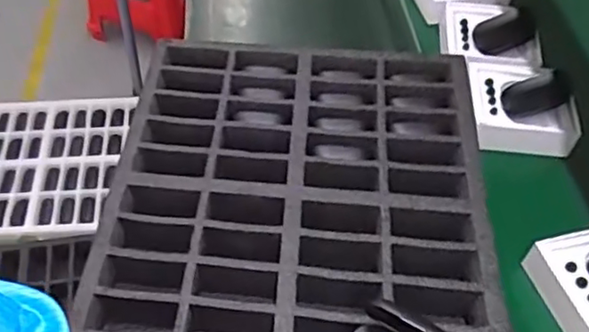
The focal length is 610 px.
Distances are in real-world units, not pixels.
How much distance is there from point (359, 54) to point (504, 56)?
0.258 metres

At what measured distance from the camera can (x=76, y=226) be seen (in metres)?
1.388

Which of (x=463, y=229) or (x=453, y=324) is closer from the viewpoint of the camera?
(x=453, y=324)

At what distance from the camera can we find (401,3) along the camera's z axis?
4.158 feet

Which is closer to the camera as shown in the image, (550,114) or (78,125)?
(550,114)

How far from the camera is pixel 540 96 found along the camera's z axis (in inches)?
34.87

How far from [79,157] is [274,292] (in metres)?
1.062

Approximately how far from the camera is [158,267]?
650mm

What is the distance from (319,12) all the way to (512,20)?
1.429 ft

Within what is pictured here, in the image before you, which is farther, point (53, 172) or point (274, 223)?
point (53, 172)

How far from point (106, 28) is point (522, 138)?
187.2 cm

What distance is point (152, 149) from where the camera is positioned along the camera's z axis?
0.758 meters

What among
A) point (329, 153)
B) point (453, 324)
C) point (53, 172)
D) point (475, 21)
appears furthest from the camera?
point (53, 172)

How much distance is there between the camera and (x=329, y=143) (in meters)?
0.791

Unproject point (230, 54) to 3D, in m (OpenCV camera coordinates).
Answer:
(-0.093, -0.159, 0.876)

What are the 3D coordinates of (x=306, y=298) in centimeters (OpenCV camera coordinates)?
(1.2, 14.1, 64.3)

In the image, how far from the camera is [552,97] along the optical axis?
2.909 ft

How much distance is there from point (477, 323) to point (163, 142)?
42.2 centimetres

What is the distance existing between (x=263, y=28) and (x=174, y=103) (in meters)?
0.432

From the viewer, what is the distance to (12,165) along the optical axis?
1.509 metres

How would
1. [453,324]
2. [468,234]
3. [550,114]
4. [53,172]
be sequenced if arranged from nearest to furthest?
[453,324], [468,234], [550,114], [53,172]

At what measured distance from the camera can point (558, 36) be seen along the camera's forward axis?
118.6 cm

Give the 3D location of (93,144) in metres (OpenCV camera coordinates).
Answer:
(-0.543, -0.059, 1.597)
